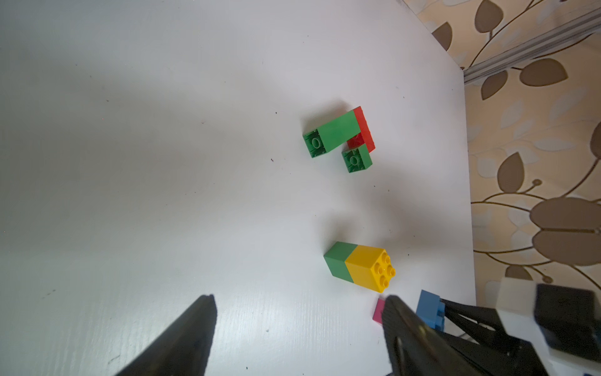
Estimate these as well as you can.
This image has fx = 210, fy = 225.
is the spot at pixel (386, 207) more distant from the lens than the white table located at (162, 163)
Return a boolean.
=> True
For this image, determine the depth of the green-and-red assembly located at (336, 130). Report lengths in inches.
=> 10.5 in or so.
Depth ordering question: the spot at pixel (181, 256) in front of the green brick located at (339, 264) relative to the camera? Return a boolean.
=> True
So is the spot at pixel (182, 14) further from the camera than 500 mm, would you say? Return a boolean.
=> False
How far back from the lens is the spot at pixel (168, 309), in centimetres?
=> It's 17.8 cm away.
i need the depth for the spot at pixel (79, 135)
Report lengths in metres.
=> I'd estimate 0.157 m.
